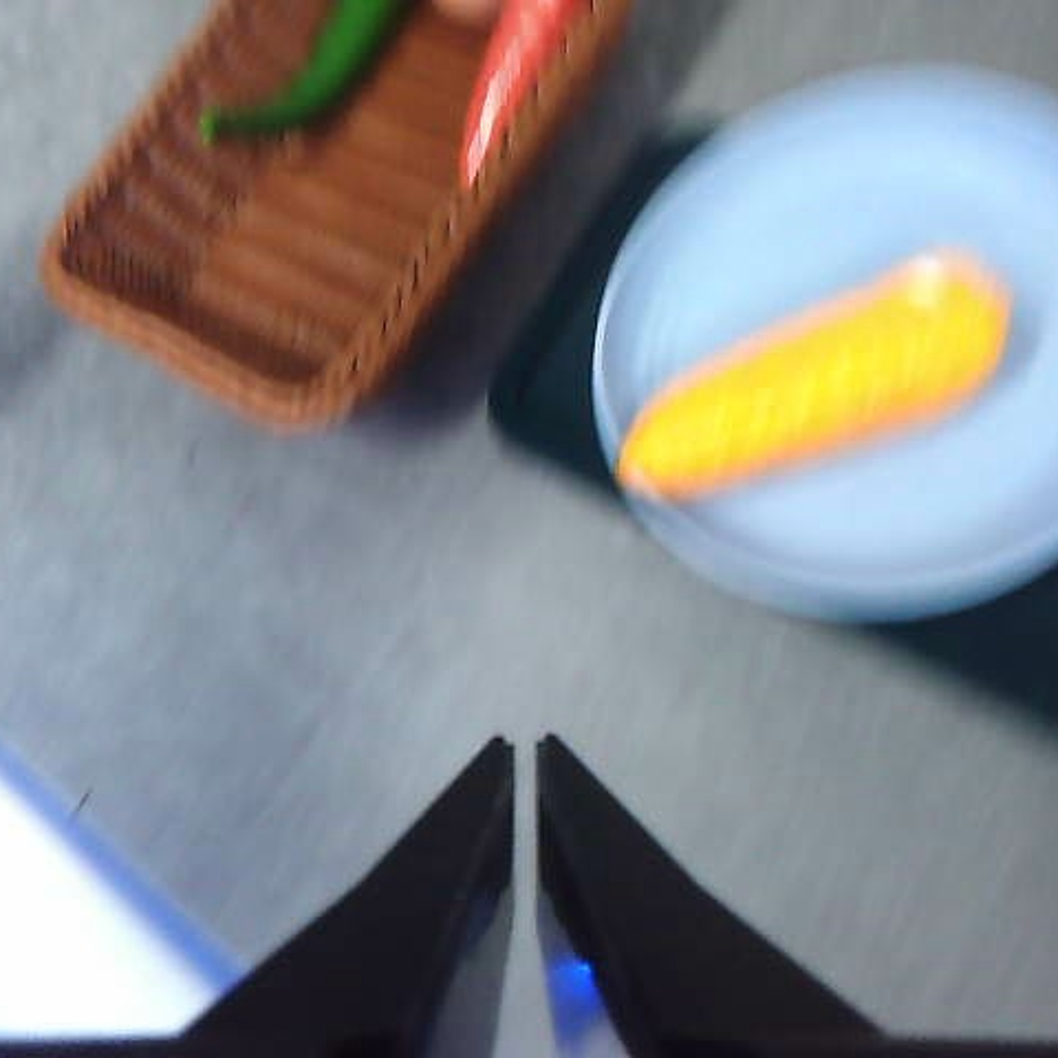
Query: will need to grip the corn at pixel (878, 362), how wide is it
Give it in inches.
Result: 1.9 in wide.
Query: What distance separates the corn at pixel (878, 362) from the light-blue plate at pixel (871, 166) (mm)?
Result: Approximately 114 mm.
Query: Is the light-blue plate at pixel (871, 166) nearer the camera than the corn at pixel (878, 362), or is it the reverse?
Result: The corn is nearer.
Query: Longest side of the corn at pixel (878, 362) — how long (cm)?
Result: About 14.2 cm.
